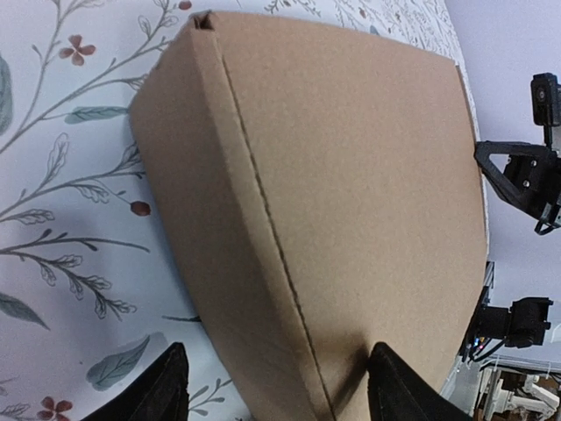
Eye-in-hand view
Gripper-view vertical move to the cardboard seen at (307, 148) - up
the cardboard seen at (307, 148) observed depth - 7.8 centimetres
